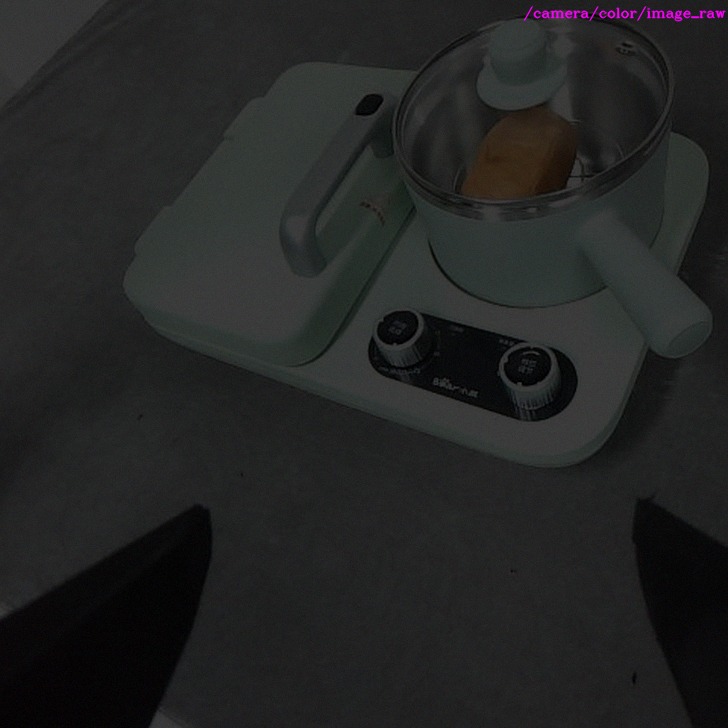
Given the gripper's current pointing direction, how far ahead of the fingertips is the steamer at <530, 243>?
26.2 centimeters from the fingertips.
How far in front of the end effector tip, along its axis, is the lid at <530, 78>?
27.7 centimeters.
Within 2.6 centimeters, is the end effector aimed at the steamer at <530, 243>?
No
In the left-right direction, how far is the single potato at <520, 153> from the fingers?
5.4 centimeters to the right or so.
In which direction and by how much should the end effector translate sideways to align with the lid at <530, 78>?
Something like 5.5 centimeters to the right.
